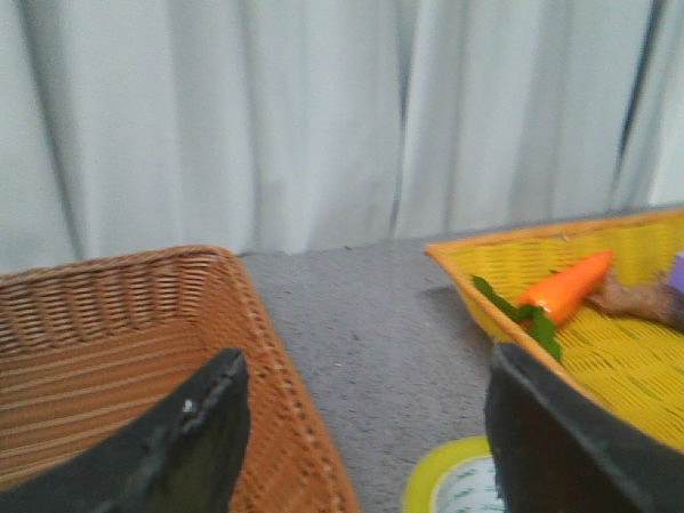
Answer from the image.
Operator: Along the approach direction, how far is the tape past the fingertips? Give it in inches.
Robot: 6 inches forward.
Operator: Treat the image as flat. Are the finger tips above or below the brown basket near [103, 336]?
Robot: The finger tips appear below the brown basket near [103, 336] in the image.
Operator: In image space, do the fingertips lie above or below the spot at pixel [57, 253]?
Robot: The fingertips appear below the spot at pixel [57, 253] in the photo.
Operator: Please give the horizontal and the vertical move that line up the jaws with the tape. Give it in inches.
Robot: That's 2 inches to the right and 6 inches down.
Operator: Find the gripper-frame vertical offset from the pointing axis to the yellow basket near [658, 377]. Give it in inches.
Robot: The TCP, moving up or down in the end effector's frame to center on the yellow basket near [658, 377], needs to go 7 inches down.
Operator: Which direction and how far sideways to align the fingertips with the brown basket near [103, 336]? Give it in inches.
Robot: I'd say 8 inches to the left.
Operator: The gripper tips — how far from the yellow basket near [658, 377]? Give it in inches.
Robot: Distance is 16 inches.
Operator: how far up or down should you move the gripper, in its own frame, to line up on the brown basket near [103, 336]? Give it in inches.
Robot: The gripper's vertical error to the brown basket near [103, 336], expressed in its own frame, is 6 inches down.
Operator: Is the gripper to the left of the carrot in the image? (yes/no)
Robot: yes
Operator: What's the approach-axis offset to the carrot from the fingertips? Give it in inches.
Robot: About 14 inches along the axis.
